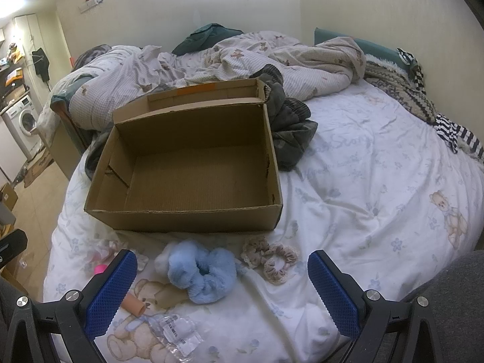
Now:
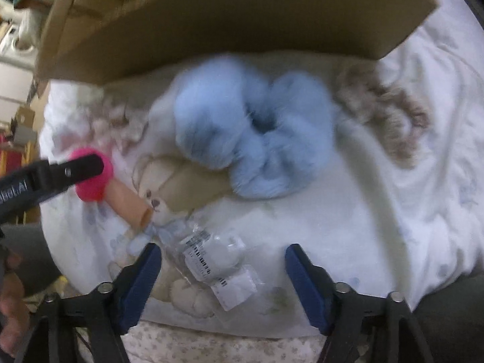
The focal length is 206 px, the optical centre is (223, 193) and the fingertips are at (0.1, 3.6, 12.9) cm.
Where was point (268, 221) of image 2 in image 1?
[206, 314]
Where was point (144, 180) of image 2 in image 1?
[142, 292]
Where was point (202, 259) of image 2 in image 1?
[173, 329]
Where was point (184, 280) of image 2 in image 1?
[160, 344]
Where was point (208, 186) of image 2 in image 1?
[177, 296]
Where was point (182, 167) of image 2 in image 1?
[164, 288]
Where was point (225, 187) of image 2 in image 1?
[185, 297]
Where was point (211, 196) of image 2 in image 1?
[178, 301]
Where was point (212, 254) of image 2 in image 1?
[178, 326]
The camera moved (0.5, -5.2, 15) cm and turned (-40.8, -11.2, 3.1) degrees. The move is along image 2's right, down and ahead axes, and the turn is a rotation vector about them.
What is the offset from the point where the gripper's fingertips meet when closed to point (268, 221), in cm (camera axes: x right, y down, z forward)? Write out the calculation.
Same point in image 1: (206, 314)
Lens distortion: too large to triangulate
Depth ~ 12.6 cm
Right of the camera = (x - centre x) * depth / focal length = (268 - 223) * 12.6 / 206 = 2.8 cm
Down from the camera = (y - centre y) * depth / focal length = (221 - 193) * 12.6 / 206 = 1.7 cm
Offset = (right, down, depth) - fingertips = (2.8, 1.7, 12.6) - (0.1, 3.6, 12.9) = (2.7, -1.9, -0.3) cm
Between the fingers? no
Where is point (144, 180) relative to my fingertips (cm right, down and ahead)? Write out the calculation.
Same point in image 1: (142, 292)
Lens distortion: too large to triangulate
Depth ~ 15.7 cm
Right of the camera ~ -6.3 cm
Down from the camera ~ -1.0 cm
Offset = (right, down, depth) - fingertips = (-6.3, -1.0, 15.7) - (0.1, 3.6, 12.9) = (-6.4, -4.6, 2.8) cm
Between the fingers? no
